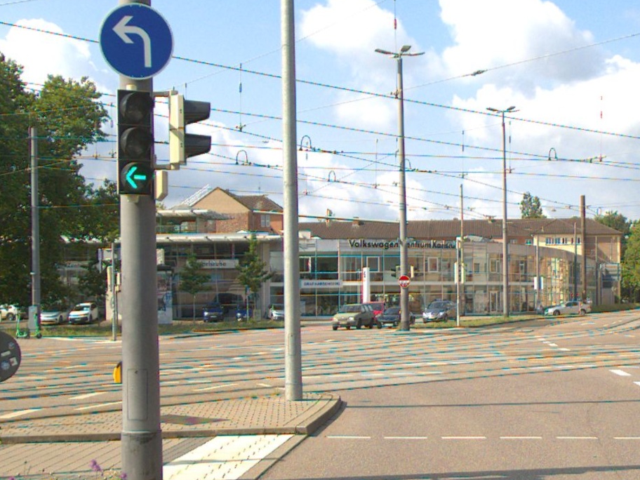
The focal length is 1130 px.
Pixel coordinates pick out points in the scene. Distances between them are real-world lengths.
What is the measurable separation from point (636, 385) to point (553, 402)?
12.3 feet

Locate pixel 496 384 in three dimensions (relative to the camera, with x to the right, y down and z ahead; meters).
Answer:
(3.34, 2.60, 21.17)

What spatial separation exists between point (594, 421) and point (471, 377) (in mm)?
7602

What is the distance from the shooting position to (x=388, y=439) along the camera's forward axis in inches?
515

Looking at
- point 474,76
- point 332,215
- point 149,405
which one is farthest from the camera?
point 332,215

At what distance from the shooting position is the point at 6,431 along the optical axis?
13707mm

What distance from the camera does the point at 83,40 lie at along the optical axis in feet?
31.2

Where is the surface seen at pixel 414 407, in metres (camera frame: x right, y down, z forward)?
(1.43, 2.42, 17.10)

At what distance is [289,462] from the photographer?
11.2m

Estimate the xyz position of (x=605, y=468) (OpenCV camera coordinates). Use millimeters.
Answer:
(2749, 2095, 10621)

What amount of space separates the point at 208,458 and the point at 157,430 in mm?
2041

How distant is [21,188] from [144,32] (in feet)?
210

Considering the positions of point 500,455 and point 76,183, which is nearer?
point 500,455

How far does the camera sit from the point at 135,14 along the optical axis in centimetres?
960

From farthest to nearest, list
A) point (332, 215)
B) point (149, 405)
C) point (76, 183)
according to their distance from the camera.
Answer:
point (76, 183) > point (332, 215) > point (149, 405)

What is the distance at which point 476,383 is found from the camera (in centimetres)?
2157

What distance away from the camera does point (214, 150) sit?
9737mm

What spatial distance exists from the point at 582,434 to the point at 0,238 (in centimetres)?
7373

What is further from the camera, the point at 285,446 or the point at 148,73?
the point at 285,446

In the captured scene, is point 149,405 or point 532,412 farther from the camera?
point 149,405

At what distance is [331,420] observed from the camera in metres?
15.0

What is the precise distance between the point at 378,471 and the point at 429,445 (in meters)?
2.23

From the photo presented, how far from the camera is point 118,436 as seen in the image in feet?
43.7
